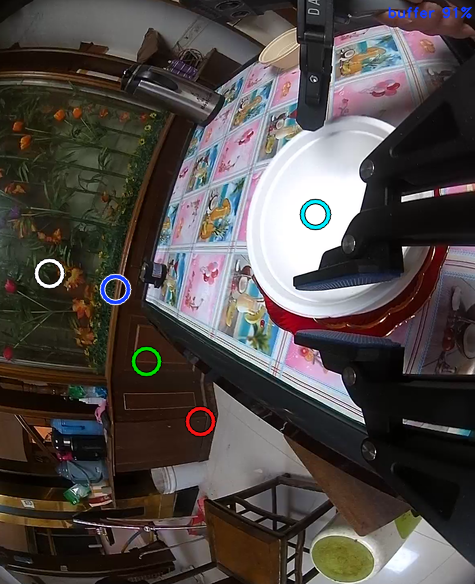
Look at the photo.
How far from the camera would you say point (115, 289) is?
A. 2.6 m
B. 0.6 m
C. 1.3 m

C

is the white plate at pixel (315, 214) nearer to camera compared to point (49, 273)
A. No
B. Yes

B

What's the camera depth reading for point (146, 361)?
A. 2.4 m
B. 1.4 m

B

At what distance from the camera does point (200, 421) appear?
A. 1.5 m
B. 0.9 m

A

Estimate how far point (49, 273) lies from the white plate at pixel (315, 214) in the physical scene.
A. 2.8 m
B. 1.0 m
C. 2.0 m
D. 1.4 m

D

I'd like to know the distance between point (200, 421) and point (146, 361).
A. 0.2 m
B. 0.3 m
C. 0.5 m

C

